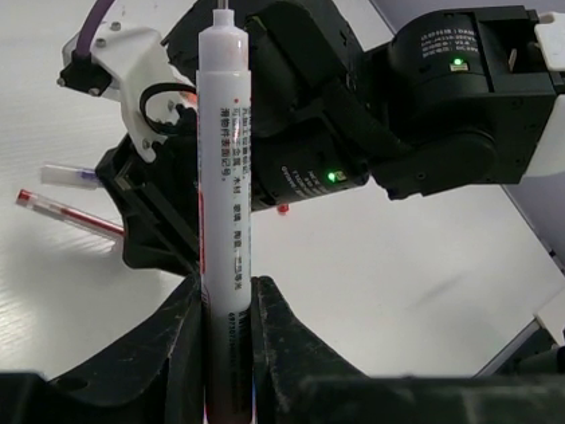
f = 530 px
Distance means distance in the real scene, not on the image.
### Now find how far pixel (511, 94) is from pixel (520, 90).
About 0.2 inches.

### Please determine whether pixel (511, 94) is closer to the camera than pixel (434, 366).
yes

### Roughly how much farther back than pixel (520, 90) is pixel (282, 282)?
Depth difference is 10.2 inches.

